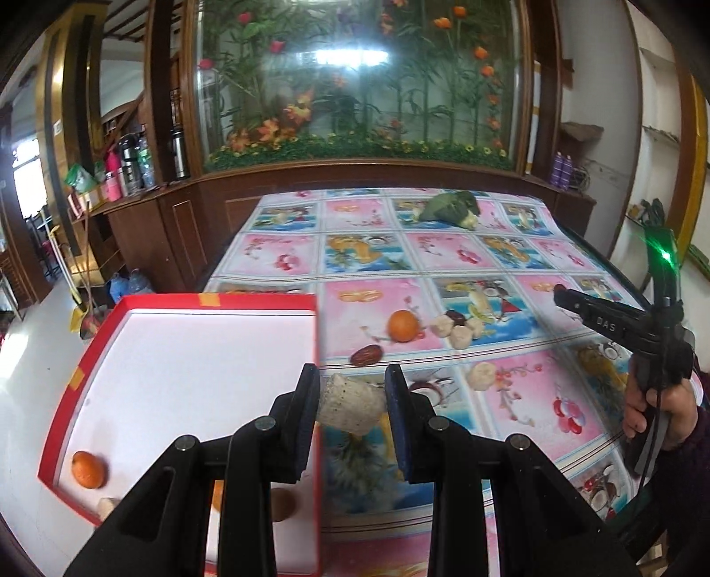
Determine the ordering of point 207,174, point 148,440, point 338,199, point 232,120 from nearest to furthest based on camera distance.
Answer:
point 148,440 < point 338,199 < point 232,120 < point 207,174

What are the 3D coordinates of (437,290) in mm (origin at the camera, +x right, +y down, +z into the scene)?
(113, -14, 349)

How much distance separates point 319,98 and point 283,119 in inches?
8.00

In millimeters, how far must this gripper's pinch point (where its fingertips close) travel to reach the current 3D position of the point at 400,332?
146

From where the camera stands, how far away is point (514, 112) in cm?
108.4

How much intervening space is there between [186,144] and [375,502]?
61.83 inches

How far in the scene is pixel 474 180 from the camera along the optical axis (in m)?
1.253

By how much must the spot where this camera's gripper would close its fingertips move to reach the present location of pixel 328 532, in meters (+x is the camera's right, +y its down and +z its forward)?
(-0.016, 0.122, 0.004)

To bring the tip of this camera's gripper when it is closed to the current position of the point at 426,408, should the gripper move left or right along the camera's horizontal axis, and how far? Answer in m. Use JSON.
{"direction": "right", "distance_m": 0.026}

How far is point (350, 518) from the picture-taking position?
0.143 meters

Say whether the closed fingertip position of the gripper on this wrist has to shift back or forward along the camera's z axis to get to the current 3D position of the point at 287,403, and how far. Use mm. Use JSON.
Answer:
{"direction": "back", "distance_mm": 38}

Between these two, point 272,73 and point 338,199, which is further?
point 272,73

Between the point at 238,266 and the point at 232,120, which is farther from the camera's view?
the point at 232,120

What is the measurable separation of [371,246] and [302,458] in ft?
1.311

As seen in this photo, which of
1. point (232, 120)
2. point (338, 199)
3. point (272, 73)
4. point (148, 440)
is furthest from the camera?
point (232, 120)

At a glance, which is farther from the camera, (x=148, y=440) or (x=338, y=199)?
(x=338, y=199)

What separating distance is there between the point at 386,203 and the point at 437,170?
86.0 centimetres

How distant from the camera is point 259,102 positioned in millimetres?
1034

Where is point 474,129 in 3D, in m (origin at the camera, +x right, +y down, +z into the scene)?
(0.677, -0.947, 1.195)

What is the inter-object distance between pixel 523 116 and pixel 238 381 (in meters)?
1.745

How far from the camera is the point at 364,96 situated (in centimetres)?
108.0

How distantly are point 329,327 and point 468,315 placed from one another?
0.166m

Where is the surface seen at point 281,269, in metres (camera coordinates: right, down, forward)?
(-0.104, -0.046, 0.390)

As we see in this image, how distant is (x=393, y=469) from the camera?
17.4 centimetres

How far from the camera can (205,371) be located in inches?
8.99

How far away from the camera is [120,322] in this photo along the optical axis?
253 millimetres

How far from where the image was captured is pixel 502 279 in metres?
0.370
